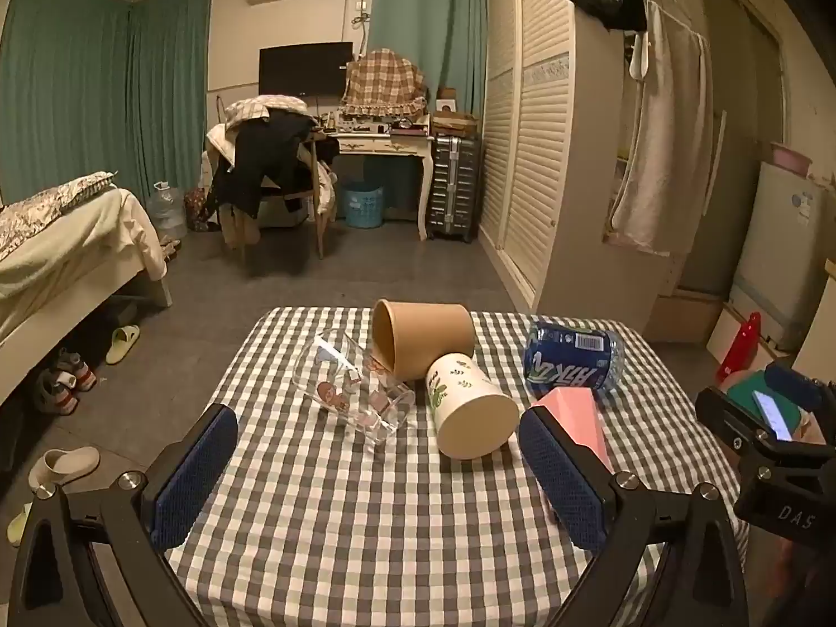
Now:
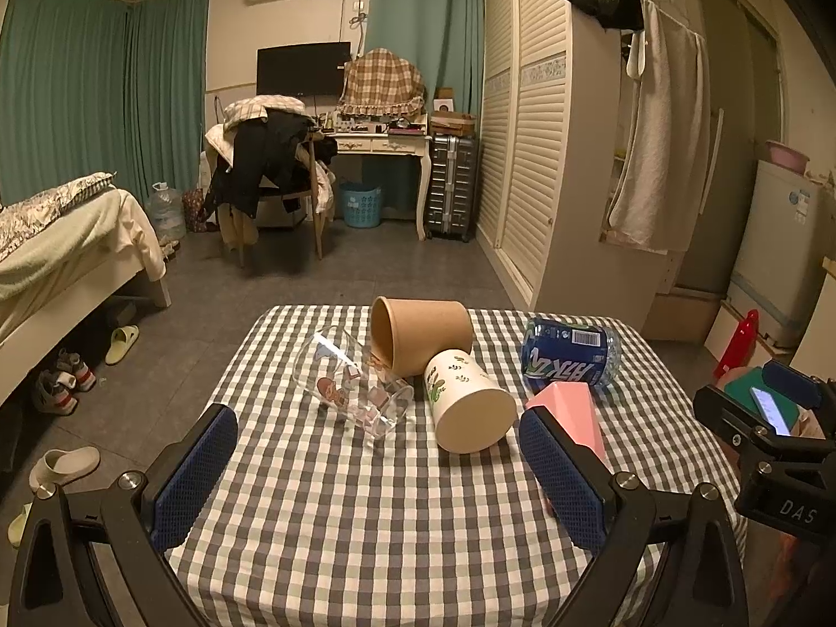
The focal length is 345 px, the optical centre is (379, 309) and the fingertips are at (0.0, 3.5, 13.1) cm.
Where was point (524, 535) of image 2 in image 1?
[526, 542]
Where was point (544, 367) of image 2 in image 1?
[547, 371]
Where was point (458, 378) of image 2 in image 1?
[461, 383]
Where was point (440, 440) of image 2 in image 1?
[441, 446]
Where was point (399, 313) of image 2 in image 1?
[401, 317]
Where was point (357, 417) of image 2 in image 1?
[357, 421]
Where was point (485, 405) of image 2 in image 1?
[487, 411]
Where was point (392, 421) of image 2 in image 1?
[393, 426]
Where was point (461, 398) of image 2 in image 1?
[463, 404]
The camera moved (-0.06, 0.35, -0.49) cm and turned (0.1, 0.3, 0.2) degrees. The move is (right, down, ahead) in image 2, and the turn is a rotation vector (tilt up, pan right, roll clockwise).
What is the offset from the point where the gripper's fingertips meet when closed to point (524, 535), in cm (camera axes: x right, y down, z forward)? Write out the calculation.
Match in image 1: (526, 542)
Lens distortion: too large to triangulate
Depth by eye ≈ 20.1 cm
Right of the camera ≈ 10.9 cm
Down from the camera ≈ 17.0 cm
From the fingertips = (right, down, depth) - fingertips = (10.9, 17.0, 20.1) - (0.0, 3.5, 13.1) = (10.9, 13.5, 7.0) cm
Between the fingers? no
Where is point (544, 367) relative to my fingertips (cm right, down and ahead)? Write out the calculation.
Match in image 1: (547, 371)
Lens distortion: too large to triangulate
Depth by eye ≈ 32.7 cm
Right of the camera ≈ 17.2 cm
Down from the camera ≈ 6.0 cm
From the fingertips = (right, down, depth) - fingertips = (17.2, 6.0, 32.7) - (0.0, 3.5, 13.1) = (17.2, 2.5, 19.6) cm
Between the fingers? no
